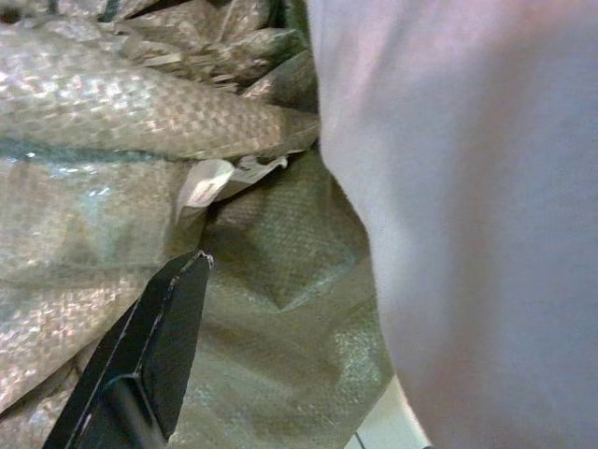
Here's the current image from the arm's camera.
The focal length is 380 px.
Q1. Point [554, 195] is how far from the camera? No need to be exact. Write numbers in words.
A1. seven centimetres

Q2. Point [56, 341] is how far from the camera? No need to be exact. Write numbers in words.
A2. thirteen centimetres

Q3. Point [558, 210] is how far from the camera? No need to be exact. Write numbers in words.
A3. seven centimetres

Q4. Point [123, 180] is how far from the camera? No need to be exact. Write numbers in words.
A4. thirteen centimetres

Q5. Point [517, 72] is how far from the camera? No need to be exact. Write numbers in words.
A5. seven centimetres

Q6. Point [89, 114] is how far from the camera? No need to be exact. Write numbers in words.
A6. eleven centimetres

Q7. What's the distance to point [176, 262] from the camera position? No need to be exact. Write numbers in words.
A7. ten centimetres

